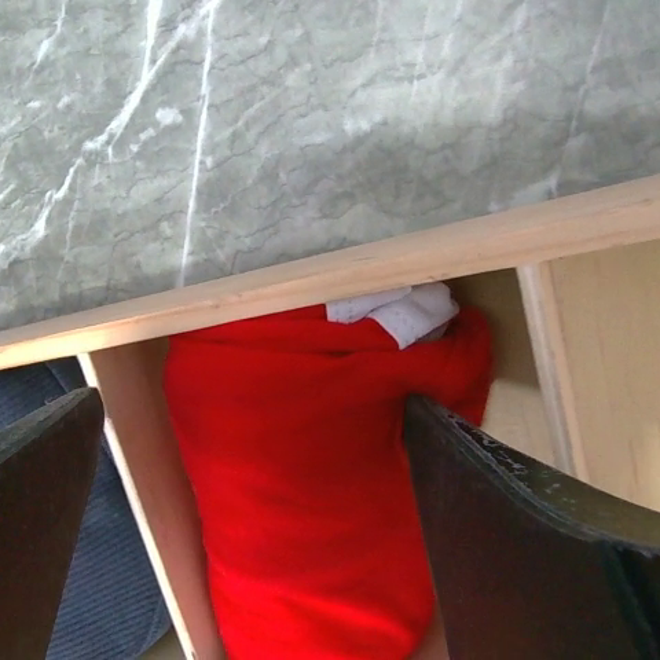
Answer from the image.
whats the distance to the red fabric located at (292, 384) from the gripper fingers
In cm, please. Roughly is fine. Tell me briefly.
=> 2cm in a straight line.
